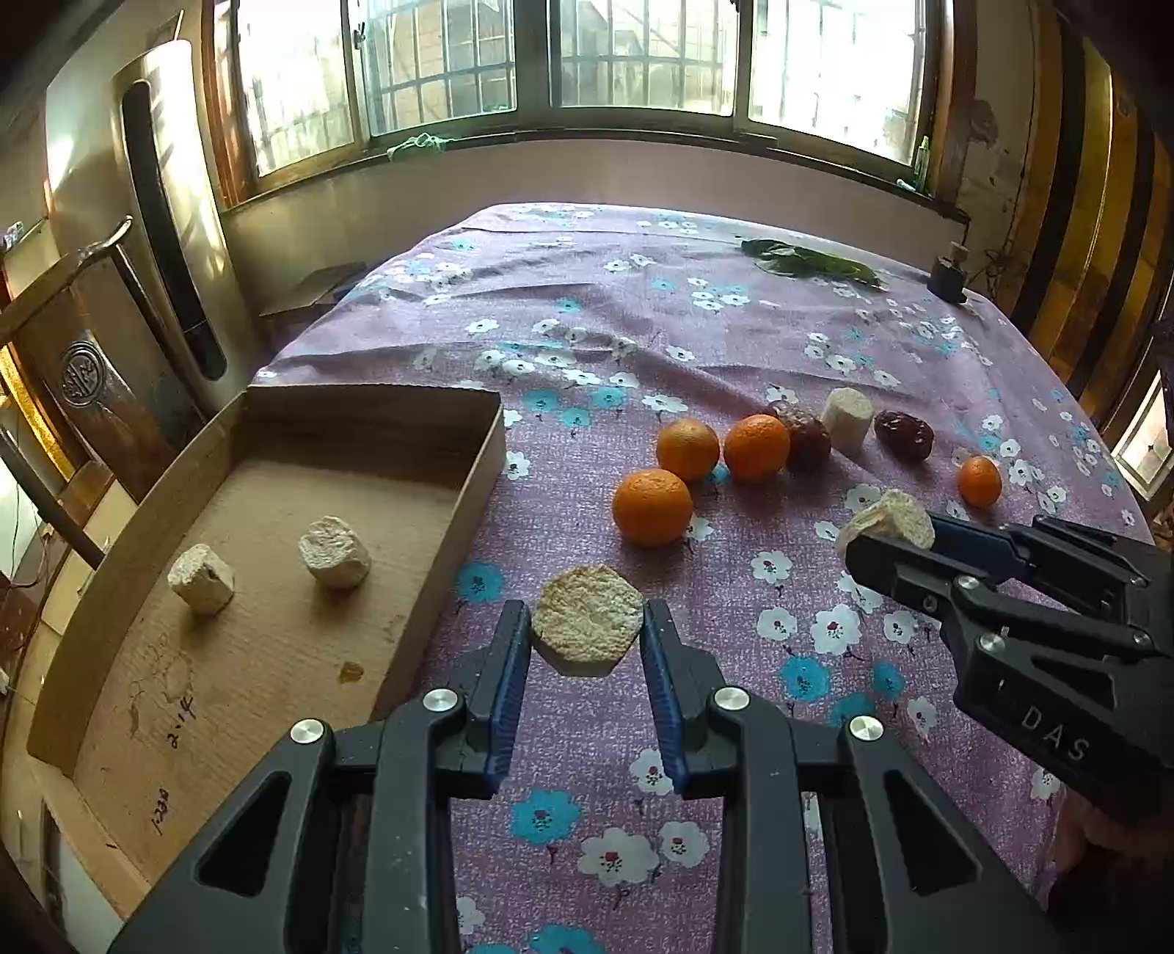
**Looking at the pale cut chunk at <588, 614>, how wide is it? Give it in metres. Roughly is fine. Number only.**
0.03

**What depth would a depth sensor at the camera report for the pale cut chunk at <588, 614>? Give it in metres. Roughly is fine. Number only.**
0.11

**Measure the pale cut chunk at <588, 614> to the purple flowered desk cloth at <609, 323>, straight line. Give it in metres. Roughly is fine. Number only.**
0.29

